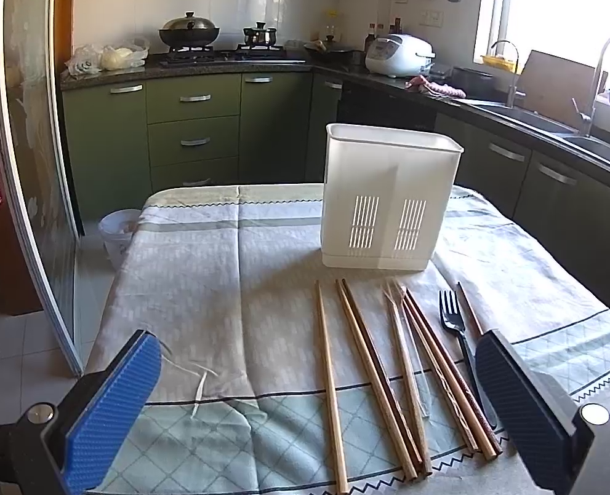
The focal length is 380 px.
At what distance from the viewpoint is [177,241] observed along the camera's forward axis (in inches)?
18.59

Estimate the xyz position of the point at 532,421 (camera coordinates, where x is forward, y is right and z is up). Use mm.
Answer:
(72, 53, -42)

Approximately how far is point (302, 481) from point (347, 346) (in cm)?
14.2

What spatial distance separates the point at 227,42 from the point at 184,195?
189.4 centimetres

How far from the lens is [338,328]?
0.365 meters

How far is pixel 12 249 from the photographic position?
42.00 inches

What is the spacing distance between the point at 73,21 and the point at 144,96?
79.1cm

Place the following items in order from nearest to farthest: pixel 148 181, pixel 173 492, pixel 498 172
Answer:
pixel 173 492 < pixel 498 172 < pixel 148 181

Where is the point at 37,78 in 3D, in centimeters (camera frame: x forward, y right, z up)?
(97.6, -94.0, 57.1)

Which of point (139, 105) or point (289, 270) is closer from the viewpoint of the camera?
point (289, 270)

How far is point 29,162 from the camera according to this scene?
34.62 inches

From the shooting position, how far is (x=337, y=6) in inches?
86.41

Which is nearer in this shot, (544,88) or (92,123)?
(544,88)

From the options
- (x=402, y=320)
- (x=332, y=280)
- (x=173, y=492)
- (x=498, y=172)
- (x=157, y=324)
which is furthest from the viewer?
(x=498, y=172)

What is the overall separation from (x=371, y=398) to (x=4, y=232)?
133.7cm

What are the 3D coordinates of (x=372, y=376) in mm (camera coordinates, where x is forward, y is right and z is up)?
(310, 58, -112)

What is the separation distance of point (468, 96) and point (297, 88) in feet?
2.869

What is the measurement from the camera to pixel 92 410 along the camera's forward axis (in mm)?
72

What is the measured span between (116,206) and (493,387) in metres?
1.951

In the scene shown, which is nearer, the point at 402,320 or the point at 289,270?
the point at 402,320

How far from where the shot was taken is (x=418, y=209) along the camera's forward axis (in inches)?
15.94

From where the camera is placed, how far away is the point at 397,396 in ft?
0.969

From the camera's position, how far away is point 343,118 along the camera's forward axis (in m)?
1.701
